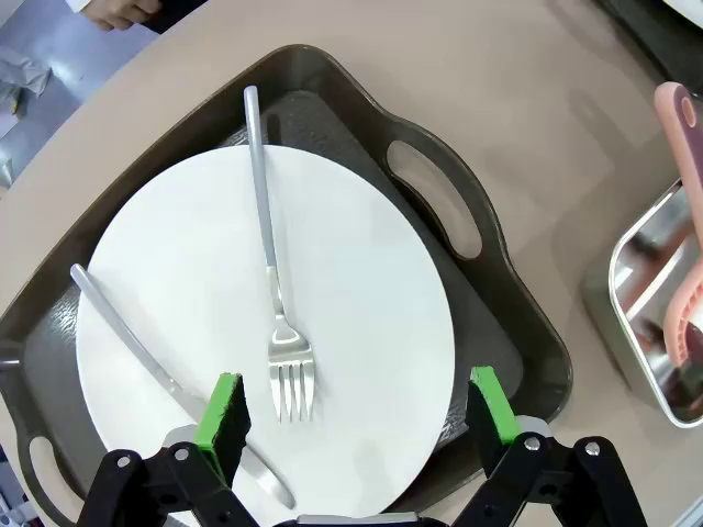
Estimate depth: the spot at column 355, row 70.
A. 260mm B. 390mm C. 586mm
A
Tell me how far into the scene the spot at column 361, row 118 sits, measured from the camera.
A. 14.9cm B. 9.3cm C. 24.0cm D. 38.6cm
C
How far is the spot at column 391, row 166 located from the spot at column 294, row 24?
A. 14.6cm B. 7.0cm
A
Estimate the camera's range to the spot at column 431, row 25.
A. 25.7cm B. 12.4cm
A
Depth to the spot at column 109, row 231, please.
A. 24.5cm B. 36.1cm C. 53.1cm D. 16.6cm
A
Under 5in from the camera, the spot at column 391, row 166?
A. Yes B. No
B
